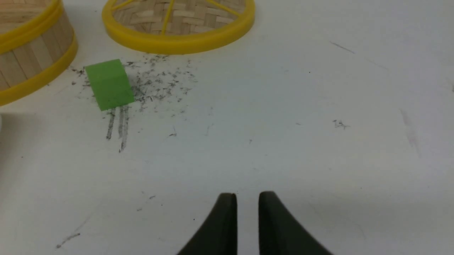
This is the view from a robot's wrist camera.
Please work out how wide the green cube is. (in millimeters)
=> 35 millimeters
Please tell me the depth of the green cube as seen from the camera. (in millimeters)
=> 314 millimeters
